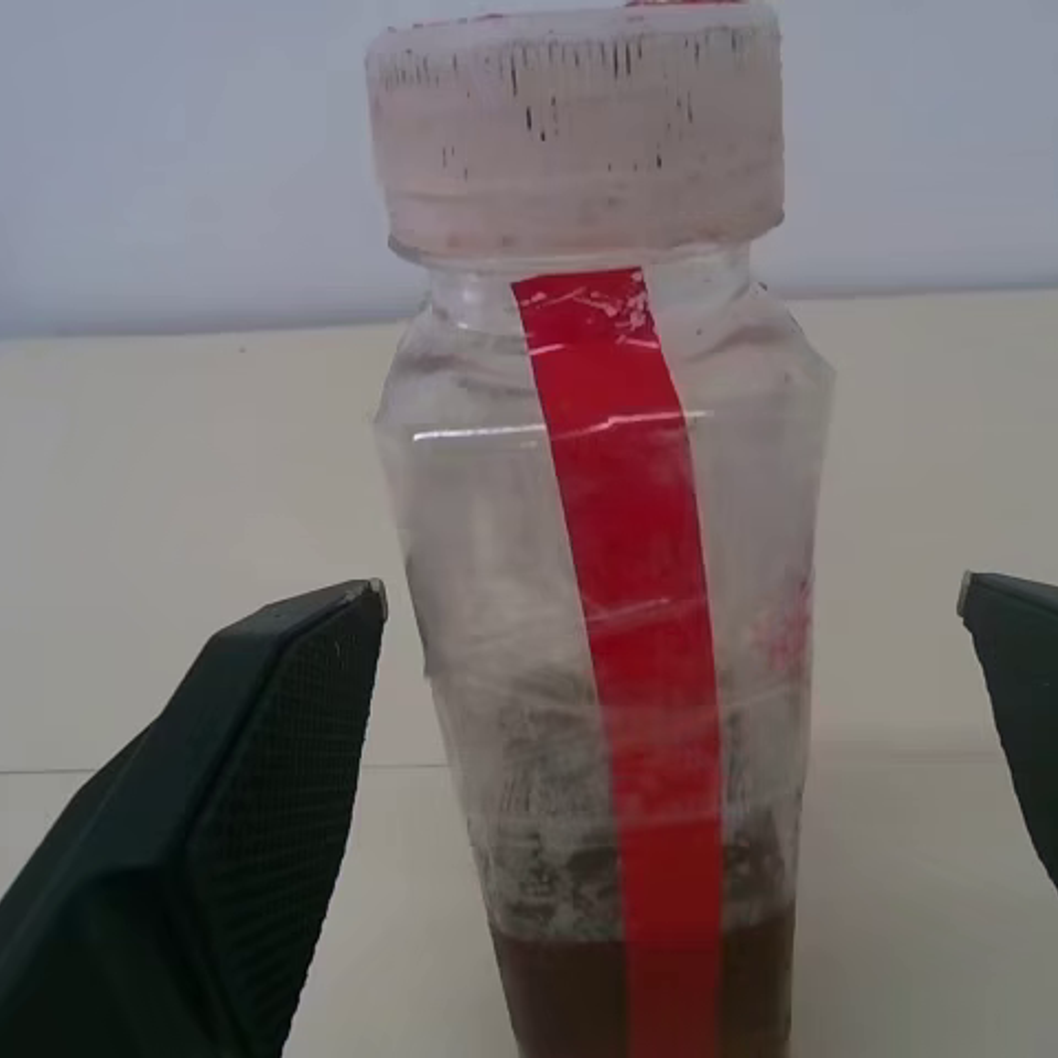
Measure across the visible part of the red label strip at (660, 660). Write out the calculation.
Actual size ~ 1.3 cm
Opposite edges: (593, 671), (713, 653)
Apparent size = sqrt((713 - 593)**2 + (671 - 653)**2) = 121 px
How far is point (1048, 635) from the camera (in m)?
0.083
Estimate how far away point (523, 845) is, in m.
0.103
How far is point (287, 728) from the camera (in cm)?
7.1
